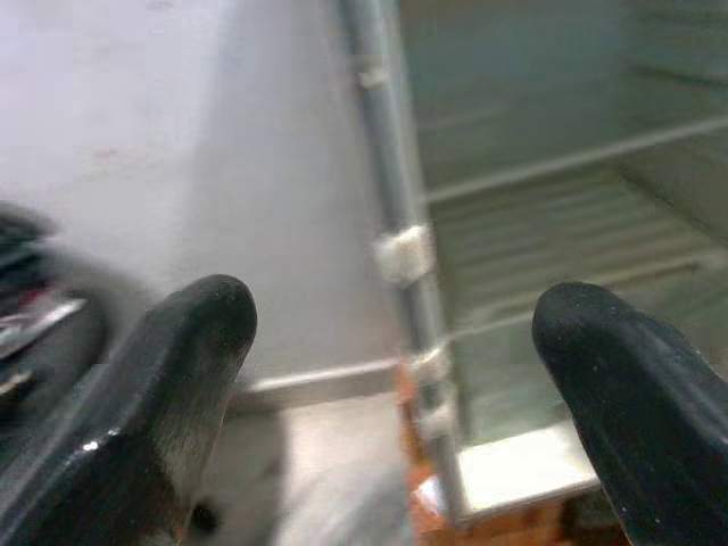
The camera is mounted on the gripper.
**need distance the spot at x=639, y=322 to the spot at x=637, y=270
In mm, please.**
527 mm.

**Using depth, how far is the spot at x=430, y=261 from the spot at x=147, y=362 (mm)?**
314 mm.

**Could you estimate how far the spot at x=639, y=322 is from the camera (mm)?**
73 mm.

